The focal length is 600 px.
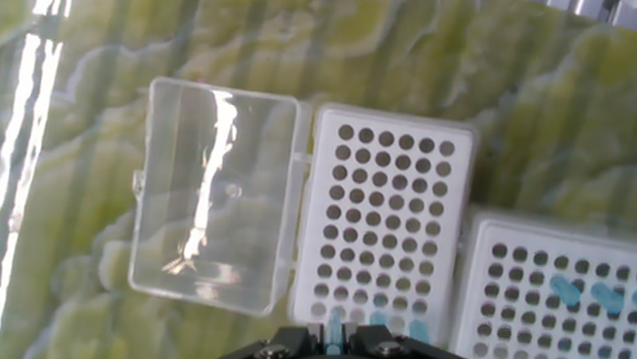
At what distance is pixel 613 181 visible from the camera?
350 mm

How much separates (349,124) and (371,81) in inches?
2.41

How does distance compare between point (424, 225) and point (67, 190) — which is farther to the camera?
point (67, 190)

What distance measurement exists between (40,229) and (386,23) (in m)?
0.246

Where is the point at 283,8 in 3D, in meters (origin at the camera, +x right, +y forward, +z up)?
(-0.020, 0.354, 0.101)

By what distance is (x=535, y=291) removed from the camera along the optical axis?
0.303 metres

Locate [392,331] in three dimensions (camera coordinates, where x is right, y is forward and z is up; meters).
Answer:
(0.038, 0.309, -0.078)

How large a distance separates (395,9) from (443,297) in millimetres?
166

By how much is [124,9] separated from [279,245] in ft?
0.552

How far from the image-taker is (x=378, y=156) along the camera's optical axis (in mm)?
306

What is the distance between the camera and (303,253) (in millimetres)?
314

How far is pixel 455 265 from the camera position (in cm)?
31.7

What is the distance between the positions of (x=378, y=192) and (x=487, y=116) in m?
0.094

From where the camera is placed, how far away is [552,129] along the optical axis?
35.0 centimetres

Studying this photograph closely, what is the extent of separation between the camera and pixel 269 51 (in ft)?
1.174

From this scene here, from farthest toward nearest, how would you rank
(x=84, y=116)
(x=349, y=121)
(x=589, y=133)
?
(x=84, y=116) → (x=589, y=133) → (x=349, y=121)

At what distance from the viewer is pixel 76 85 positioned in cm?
36.9

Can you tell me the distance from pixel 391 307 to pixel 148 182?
0.549 ft

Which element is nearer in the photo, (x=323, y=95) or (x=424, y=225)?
(x=424, y=225)

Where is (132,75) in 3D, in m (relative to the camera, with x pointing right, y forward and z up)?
(-0.112, 0.366, 0.063)

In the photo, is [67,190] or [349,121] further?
[67,190]

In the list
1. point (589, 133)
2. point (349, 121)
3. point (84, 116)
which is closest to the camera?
point (349, 121)

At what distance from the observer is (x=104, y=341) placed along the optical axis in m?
0.387
